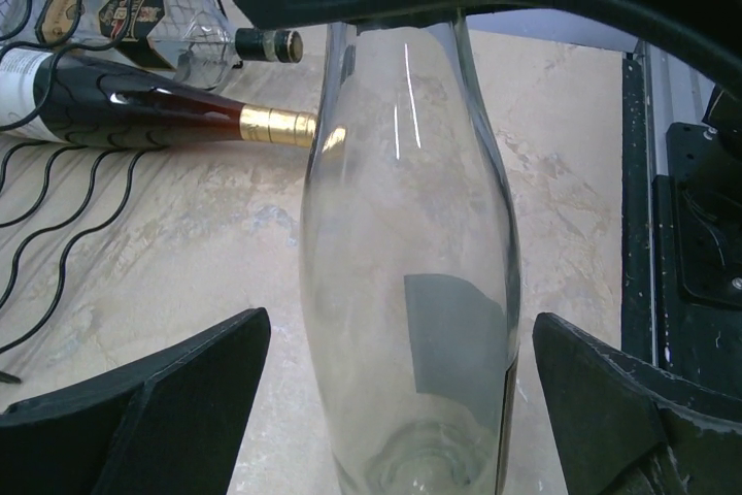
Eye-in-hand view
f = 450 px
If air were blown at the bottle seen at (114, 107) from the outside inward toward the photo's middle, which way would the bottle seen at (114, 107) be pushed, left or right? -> right
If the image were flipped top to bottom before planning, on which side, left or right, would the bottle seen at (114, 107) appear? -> left
